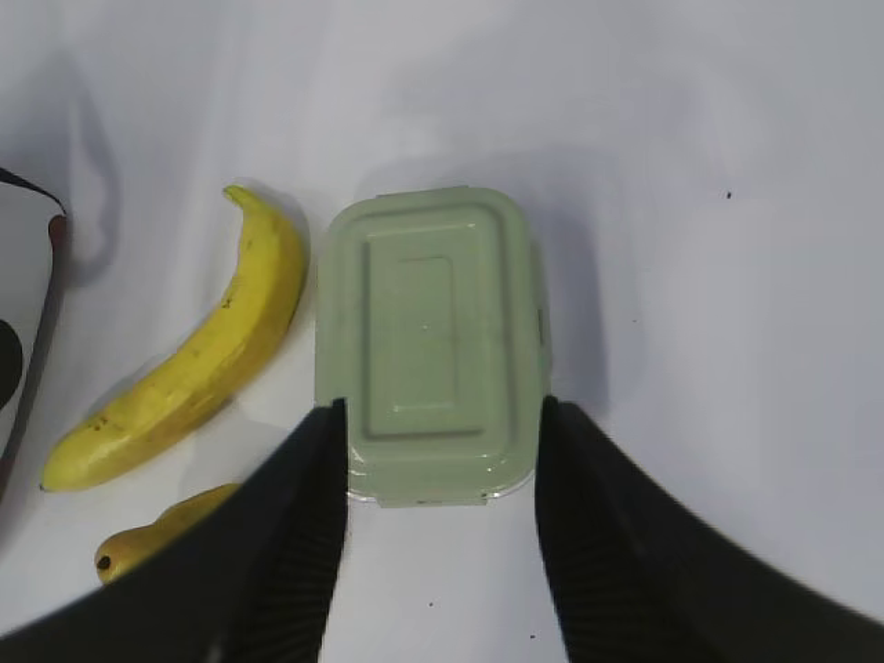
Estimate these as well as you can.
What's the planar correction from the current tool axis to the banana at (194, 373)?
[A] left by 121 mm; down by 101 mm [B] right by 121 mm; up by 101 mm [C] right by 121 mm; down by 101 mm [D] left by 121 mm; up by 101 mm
[A]
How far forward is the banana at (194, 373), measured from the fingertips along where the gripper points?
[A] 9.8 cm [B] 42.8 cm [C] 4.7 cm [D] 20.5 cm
[D]
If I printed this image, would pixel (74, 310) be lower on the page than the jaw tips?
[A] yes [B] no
[B]
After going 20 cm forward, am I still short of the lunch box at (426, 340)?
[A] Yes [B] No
[B]
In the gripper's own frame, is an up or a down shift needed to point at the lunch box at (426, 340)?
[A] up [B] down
[B]
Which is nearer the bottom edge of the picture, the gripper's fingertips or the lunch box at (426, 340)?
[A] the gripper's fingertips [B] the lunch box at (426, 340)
[A]
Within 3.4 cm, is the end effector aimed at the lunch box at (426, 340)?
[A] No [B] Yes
[A]
